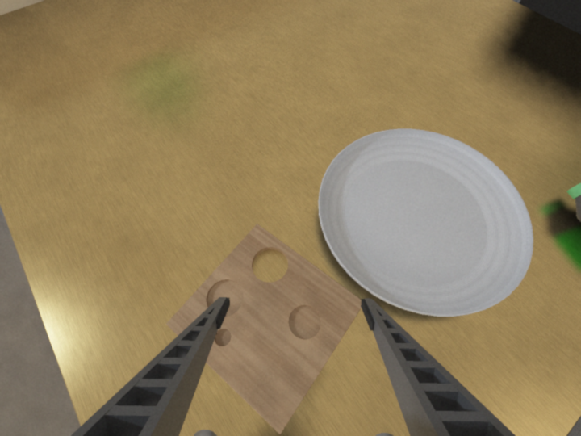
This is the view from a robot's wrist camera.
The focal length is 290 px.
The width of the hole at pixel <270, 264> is 46 millimeters.
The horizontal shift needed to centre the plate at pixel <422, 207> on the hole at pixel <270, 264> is 211 millimeters.
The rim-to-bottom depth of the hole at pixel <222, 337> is 6 millimeters.
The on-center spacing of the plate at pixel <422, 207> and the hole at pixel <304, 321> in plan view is 210 millimeters.
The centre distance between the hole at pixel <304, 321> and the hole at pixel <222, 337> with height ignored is 95 millimeters.
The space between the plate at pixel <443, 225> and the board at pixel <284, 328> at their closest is 14 millimeters.
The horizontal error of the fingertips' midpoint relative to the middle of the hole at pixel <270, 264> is 88 millimeters.
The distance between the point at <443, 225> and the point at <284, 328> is 254 millimeters.
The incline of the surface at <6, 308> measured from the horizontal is 90 degrees.
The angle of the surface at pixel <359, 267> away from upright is 70 degrees.
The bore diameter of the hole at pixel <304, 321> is 38 millimeters.
